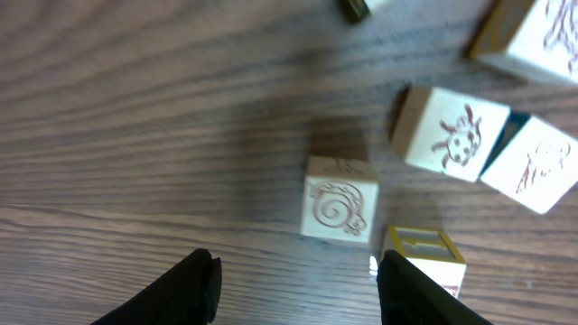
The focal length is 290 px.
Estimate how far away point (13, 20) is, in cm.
14.8
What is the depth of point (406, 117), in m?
0.126
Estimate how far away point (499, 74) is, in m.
0.129
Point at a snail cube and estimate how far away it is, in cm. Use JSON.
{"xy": [341, 183], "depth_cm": 12.2}
